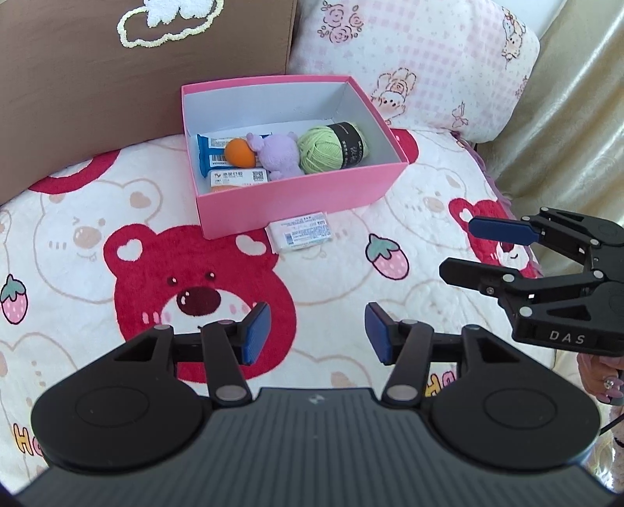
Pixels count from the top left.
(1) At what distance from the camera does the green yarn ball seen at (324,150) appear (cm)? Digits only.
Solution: 41.6
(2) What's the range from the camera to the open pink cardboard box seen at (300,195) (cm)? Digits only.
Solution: 36.3
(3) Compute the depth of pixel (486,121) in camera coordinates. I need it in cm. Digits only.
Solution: 62.8
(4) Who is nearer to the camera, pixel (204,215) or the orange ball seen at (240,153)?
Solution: pixel (204,215)
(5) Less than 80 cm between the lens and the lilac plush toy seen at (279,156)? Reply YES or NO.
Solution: YES
